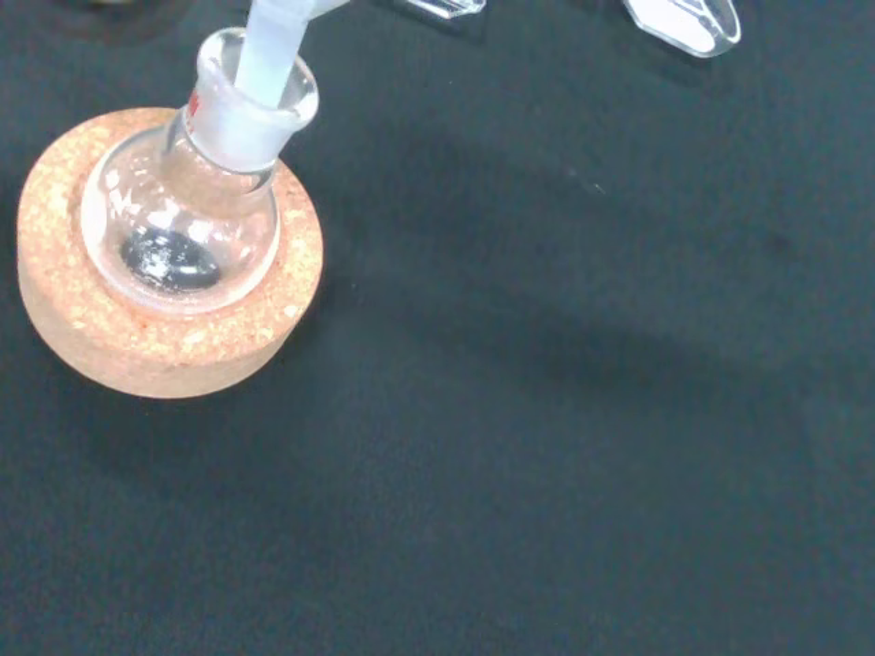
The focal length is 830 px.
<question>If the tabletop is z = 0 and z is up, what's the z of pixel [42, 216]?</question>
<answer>about 0.029 meters</answer>
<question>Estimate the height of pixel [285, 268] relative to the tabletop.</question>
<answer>about 0.030 meters</answer>
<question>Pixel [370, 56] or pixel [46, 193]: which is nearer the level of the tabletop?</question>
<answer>pixel [370, 56]</answer>
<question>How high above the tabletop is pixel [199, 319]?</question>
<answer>about 0.029 meters</answer>
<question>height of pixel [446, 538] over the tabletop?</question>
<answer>about 0.000 meters</answer>
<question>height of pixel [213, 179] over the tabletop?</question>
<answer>about 0.061 meters</answer>
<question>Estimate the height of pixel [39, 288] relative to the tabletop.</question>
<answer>about 0.028 meters</answer>
